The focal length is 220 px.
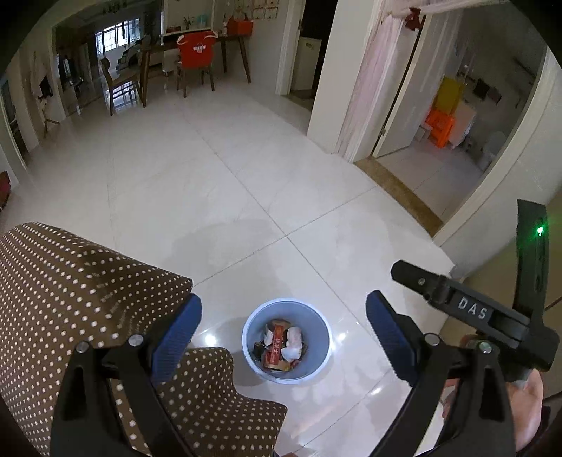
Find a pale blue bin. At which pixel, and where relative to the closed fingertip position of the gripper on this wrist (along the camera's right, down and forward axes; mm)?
[286,340], offset (17, 332, 565)

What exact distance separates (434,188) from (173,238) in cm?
206.3

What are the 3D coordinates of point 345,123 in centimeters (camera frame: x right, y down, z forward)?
(43.8, -77.6, 132.1)

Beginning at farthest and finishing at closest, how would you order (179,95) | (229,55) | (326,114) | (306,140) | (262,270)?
(229,55) → (179,95) → (306,140) → (326,114) → (262,270)

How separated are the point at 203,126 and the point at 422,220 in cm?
185.5

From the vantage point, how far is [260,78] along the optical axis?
2.256 meters

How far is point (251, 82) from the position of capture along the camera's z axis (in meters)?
2.445

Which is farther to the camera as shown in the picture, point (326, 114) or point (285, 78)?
point (285, 78)

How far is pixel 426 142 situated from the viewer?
7.324 feet

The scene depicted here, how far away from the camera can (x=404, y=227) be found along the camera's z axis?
47.96 inches

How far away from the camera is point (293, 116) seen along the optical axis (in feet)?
6.132

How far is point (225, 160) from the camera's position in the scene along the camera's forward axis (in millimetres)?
1326

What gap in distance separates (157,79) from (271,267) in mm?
3907

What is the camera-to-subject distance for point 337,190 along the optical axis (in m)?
1.308

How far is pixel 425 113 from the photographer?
161.2 centimetres

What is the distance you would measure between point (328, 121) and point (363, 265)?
104.8 cm

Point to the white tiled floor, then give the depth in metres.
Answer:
(245, 196), 1.159 metres

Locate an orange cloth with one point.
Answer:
[197, 49]

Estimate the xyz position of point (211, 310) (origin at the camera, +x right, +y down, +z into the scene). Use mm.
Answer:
(-280, 296, 792)

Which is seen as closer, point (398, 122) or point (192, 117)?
point (398, 122)
